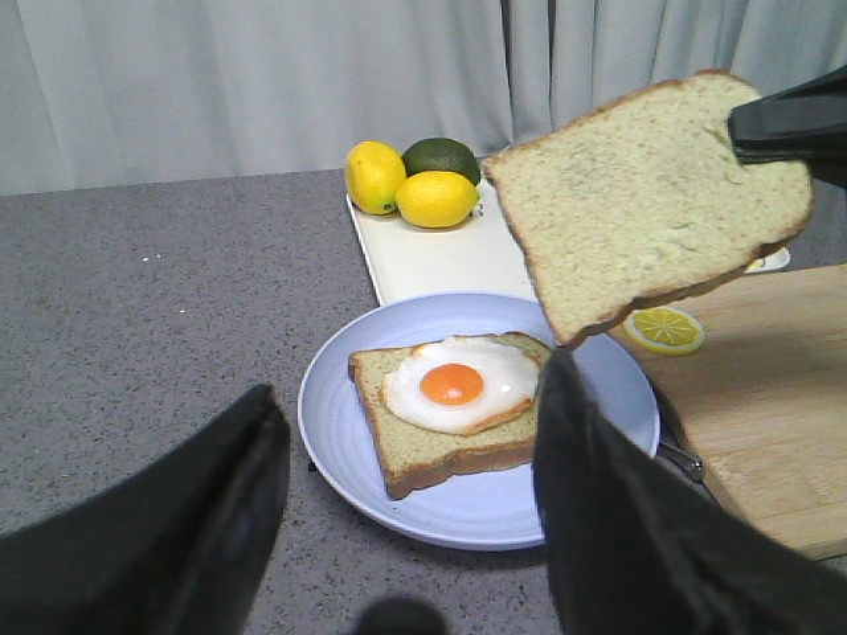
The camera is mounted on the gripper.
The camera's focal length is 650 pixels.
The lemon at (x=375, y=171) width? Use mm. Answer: The lemon at (x=375, y=171) has a width of 62 mm.
